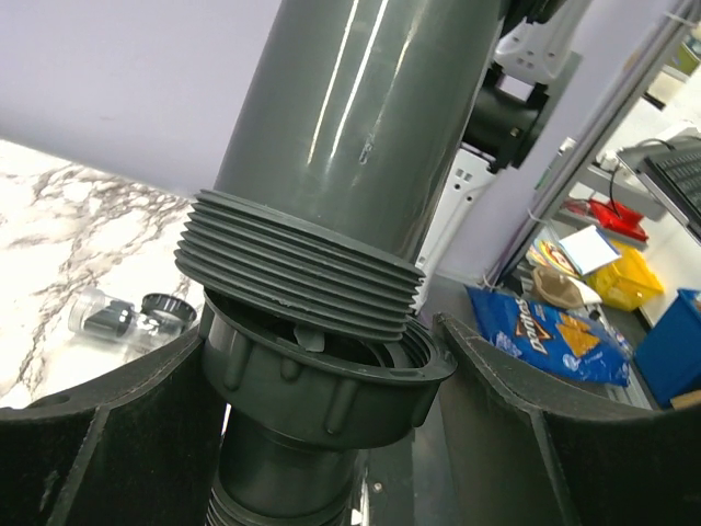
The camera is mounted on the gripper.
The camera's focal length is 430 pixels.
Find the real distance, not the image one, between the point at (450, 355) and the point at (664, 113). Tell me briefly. Estimated: 154.4 inches.
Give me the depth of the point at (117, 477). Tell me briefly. About 2.8 inches from the camera.
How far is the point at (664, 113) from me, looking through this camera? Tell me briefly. Depth: 122.4 inches.
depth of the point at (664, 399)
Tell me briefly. Depth: 80.2 inches.
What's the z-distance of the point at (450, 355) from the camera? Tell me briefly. Estimated at 4.5 inches.
